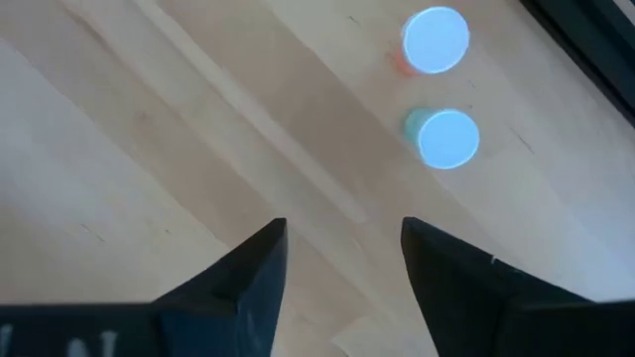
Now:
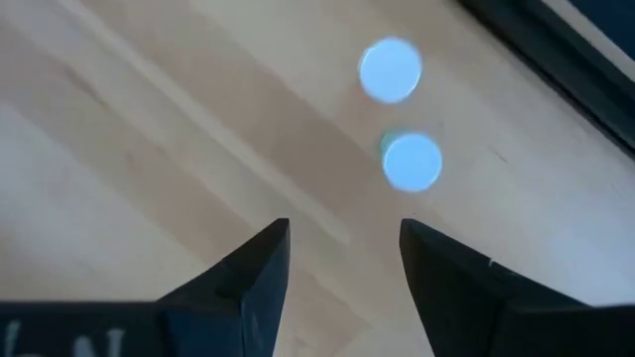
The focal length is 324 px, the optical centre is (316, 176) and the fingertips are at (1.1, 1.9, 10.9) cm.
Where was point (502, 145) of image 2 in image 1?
[532, 133]
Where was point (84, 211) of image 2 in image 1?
[89, 172]
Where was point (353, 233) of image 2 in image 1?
[368, 215]
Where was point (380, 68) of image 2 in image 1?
[427, 35]
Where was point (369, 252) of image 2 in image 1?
[383, 234]
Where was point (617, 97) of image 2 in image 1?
out of view
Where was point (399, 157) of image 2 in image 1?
[437, 132]
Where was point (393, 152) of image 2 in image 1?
[430, 126]
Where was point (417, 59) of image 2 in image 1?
[466, 28]
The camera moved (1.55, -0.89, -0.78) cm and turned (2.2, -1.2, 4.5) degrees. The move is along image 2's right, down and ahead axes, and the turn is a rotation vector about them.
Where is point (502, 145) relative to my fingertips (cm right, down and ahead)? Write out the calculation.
Match in image 1: (532, 133)
Lens distortion: small
Without the rotation = (532, 133) rotated by (-2.2, 1.2, -4.5) degrees = (537, 128)
Parallax in x = 537 − 502 = 35 px
Pixels from centre = 537 − 316 = 221 px
Depth = (focal length × move right − pixels from centre × move ahead) / parallax = (324 × 1.55 − 221 × (-0.78)) / 35 = (502.2 − (-172.38)) / 35 = 674.58 / 35 = 19.3 cm
Right of the camera = (x − centre x) × depth / focal length = (502 − 316) × 19.3 / 324 = 11.1 cm
Down from the camera = (y − centre y) × depth / focal length = (145 − 176) × 19.3 / 324 = -1.8 cm
From the fingertips = (right, down, depth) − fingertips = (11.1, -1.8, 19.3) − (1.1, 1.9, 10.9) = (10.0, -3.7, 8.4) cm
If I closed now, would that point be between the fingertips? no
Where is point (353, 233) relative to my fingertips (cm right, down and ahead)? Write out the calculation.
Match in image 1: (368, 215)
Lens distortion: small
Without the rotation = (368, 215) rotated by (-2.2, 1.2, -4.5) degrees = (379, 223)
Parallax in x = 379 − 353 = 26 px
Pixels from centre = 379 − 316 = 63 px
Depth = (focal length × move right − pixels from centre × move ahead) / parallax = (324 × 1.55 − 63 × (-0.78)) / 26 = (502.2 − (-49.14)) / 26 = 551.34 / 26 = 21.2 cm
Right of the camera = (x − centre x) × depth / focal length = (353 − 316) × 21.2 / 324 = 2.4 cm
Down from the camera = (y − centre y) × depth / focal length = (233 − 176) × 21.2 / 324 = 3.7 cm
From the fingertips = (right, down, depth) − fingertips = (2.4, 3.7, 21.2) − (1.1, 1.9, 10.9) = (1.3, 1.8, 10.3) cm
If I closed now, would that point be between the fingertips? no
